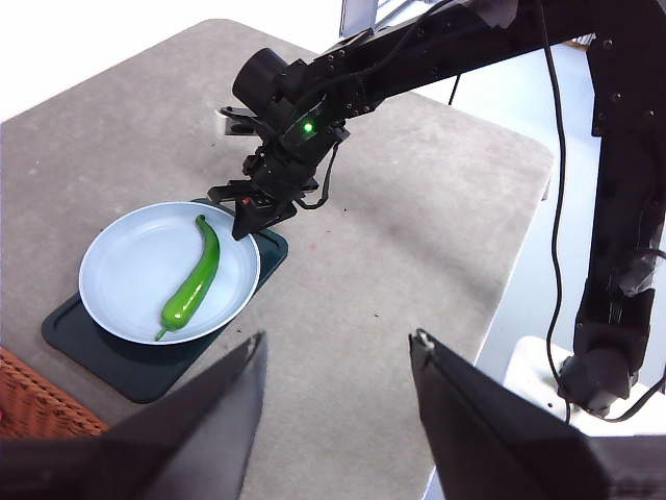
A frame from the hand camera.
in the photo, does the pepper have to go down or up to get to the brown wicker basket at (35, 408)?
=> down
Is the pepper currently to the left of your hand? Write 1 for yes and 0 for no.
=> 1
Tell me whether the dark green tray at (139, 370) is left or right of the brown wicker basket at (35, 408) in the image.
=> right
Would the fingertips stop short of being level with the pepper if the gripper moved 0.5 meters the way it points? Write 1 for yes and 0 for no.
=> 0
